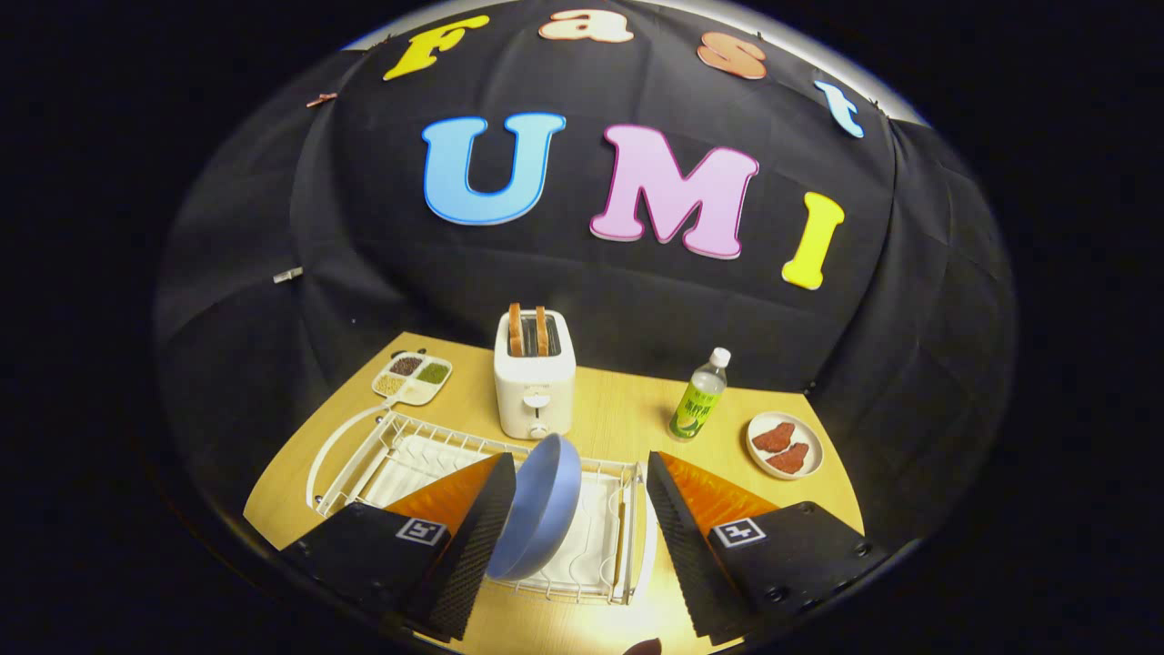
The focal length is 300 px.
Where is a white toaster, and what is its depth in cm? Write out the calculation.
Pixel: (535, 378)
Edges: (495, 374), (575, 374)
Apparent size = 575 - 495 = 80 px
Physical size ≈ 11.1 cm
Depth = focal length × physical size / apparent size = 300 × 11.1 / 80 = 41.6 cm
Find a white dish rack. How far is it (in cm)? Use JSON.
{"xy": [414, 451], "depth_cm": 37.9}
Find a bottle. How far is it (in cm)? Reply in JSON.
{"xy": [709, 378], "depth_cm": 43.7}
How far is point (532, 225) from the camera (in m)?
0.58
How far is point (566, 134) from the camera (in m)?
0.47
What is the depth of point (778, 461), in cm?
43.7
